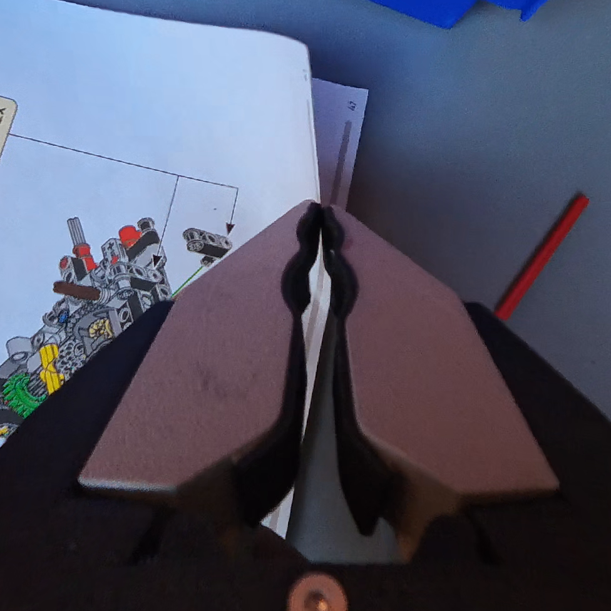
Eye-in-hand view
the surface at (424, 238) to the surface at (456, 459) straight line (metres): 0.127
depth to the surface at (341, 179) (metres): 0.179
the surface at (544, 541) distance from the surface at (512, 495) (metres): 0.006
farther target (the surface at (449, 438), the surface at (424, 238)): surface at (424, 238)
